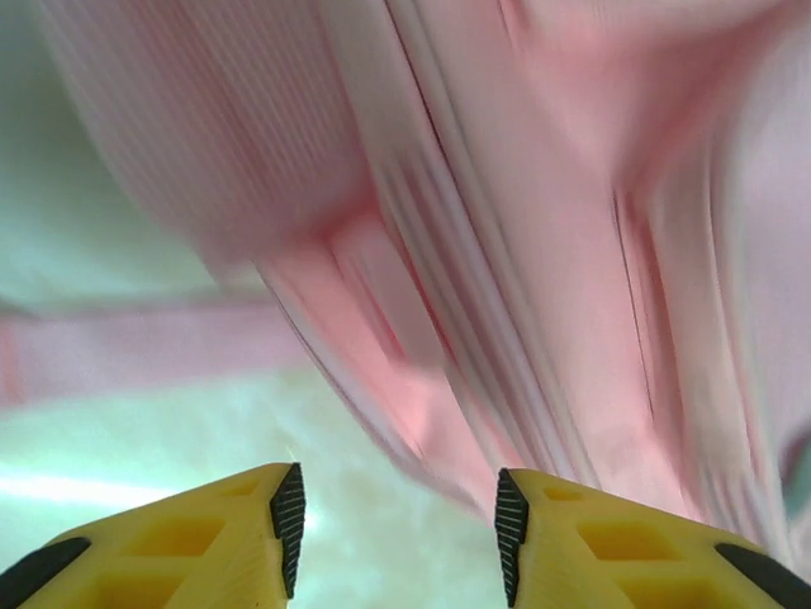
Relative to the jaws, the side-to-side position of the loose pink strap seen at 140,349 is 78 mm left.
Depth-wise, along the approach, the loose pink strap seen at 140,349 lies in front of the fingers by 58 mm.
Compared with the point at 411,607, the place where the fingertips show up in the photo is higher.
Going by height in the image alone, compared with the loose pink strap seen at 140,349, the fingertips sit lower.
